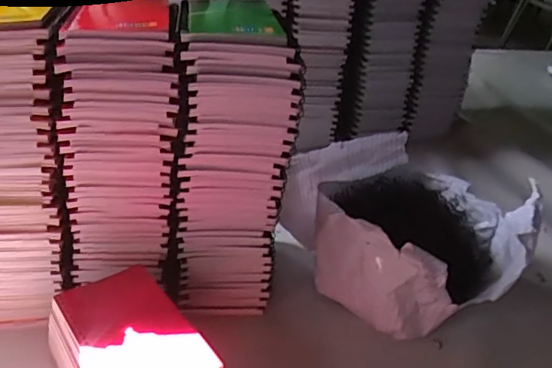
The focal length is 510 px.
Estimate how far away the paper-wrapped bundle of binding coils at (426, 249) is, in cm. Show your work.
Opposite edges: (279, 221), (540, 221)
Physical size ≈ 28.4 cm
Apparent size = 540 − 279 = 261 px
Distance from the camera = focal length × physical size / apparent size = 510 × 28.4 / 261 = 55.5 cm
